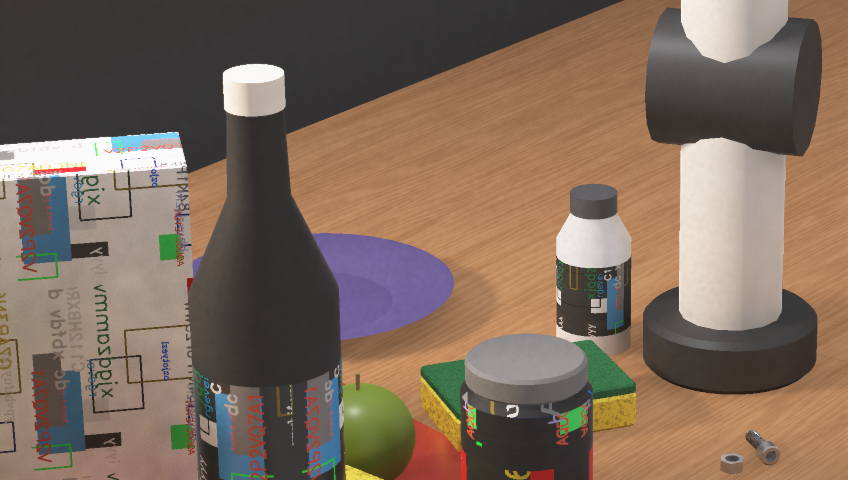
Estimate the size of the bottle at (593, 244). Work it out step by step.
True size ≈ 10.0 cm
Edges: (593, 184), (593, 341)
Apparent size = 341 − 184 = 157 px
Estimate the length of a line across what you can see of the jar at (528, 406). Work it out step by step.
True size ≈ 7.2 cm
Edges: (460, 406), (592, 406)
Apparent size = 592 − 460 = 132 px
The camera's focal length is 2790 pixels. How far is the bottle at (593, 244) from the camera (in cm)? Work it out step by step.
Distance from the camera = focal length × true size / apparent size = 2790 × 10.0 / 157 = 177.7 cm
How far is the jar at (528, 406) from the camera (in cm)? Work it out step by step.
Distance from the camera = focal length × true size / apparent size = 2790 × 7.2 / 132 = 152.2 cm
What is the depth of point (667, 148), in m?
2.147
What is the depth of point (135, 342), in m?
1.524
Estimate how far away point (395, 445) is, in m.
1.583
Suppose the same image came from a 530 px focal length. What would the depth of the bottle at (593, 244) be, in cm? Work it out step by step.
Distance from the camera = focal length × true size / apparent size = 530 × 10.0 / 157 = 33.8 cm
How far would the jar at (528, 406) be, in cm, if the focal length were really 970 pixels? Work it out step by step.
Distance from the camera = focal length × true size / apparent size = 970 × 7.2 / 132 = 52.9 cm
